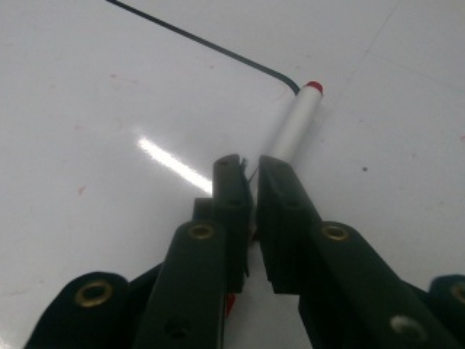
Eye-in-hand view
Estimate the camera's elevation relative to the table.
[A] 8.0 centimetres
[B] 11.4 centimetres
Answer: B
